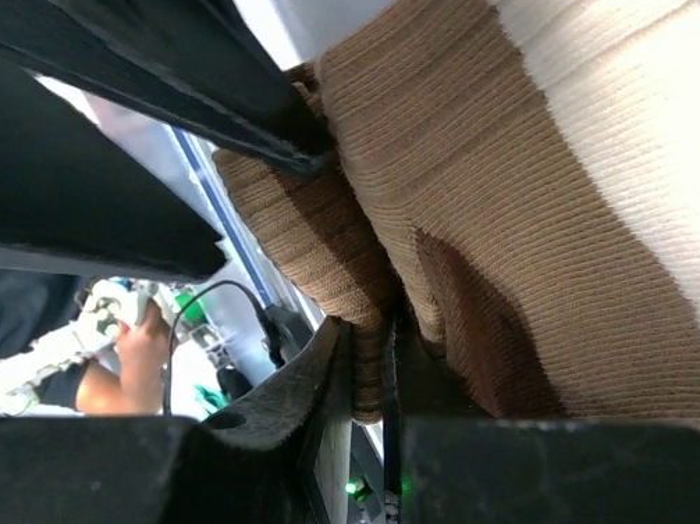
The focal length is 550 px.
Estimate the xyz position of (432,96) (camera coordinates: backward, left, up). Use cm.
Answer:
(-8.4, -1.3, 2.6)

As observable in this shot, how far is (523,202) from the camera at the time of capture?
8.2cm

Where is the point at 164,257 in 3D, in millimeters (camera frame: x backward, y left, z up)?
(-118, 39, 1)

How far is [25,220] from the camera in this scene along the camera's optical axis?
0.101 metres

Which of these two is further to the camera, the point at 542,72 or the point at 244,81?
the point at 244,81

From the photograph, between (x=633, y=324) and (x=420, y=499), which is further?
(x=633, y=324)

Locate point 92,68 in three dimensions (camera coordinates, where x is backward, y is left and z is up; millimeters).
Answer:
(-75, 35, 26)

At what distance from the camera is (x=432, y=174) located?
90 mm

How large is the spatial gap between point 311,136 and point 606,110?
5.2 cm

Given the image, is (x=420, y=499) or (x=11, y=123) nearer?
(x=420, y=499)

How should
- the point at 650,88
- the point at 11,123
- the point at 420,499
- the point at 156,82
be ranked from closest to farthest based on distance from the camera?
the point at 420,499, the point at 650,88, the point at 156,82, the point at 11,123

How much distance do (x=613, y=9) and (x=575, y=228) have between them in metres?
0.031

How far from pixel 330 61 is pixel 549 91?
0.128 ft

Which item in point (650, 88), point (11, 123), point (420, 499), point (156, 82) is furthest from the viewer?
point (11, 123)

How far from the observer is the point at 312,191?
12.0 cm

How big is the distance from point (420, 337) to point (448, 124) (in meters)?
0.049

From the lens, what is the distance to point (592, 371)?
8.7cm

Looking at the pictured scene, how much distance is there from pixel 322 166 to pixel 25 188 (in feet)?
0.181

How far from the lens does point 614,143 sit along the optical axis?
6.7 centimetres

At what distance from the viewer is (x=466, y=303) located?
0.322 feet

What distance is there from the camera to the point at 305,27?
131mm

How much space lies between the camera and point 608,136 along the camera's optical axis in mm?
67

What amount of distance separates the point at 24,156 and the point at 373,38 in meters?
0.072
